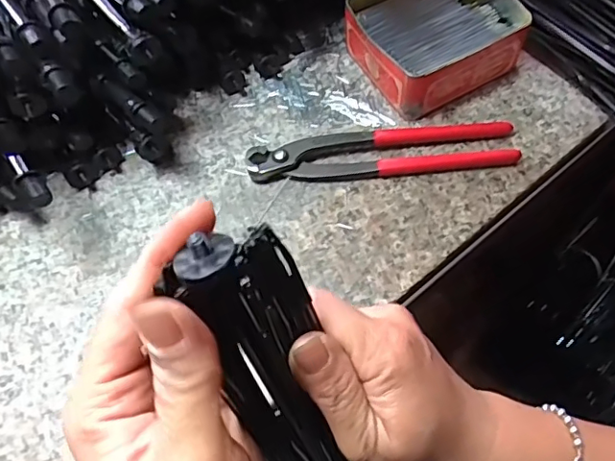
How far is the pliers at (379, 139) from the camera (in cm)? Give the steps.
Edge pixels: (248, 174), (519, 150)
Real size across the line of sight ≈ 20.0 cm
Apparent size = √((519 − 248)² + (174 − 150)²) = 272 px
Focal length ≈ 540 px
Distance = focal length × real size / apparent size = 540 × 20.0 / 272 = 39.7 cm
